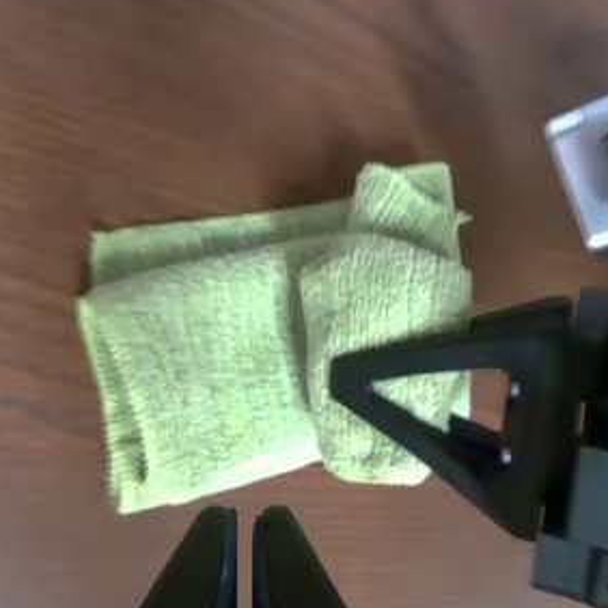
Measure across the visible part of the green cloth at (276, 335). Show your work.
True span ≈ 14.0 cm
Edge pixels: (88, 354), (466, 317)
Apparent span = √((466 − 88)² + (354 − 317)²) = 380 px
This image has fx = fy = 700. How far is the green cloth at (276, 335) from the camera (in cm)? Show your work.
Distance from the camera = focal length × true span / apparent span = 700 × 14.0 / 380 = 25.8 cm
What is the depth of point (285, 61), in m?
0.330
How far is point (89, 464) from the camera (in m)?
0.276
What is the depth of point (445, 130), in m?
0.369
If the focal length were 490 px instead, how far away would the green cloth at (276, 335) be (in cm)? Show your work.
Distance from the camera = focal length × true span / apparent span = 490 × 14.0 / 380 = 18.1 cm
